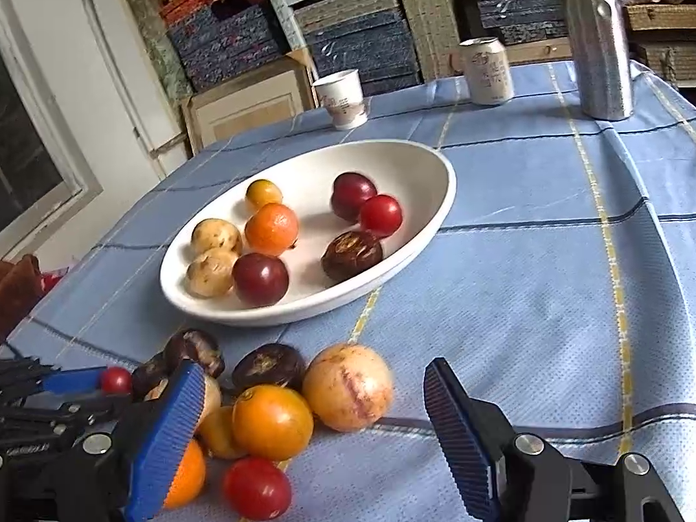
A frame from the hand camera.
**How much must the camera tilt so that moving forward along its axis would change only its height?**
~57°

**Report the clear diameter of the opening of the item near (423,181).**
~0.25 m

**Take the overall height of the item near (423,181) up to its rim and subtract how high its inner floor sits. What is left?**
~0.03 m

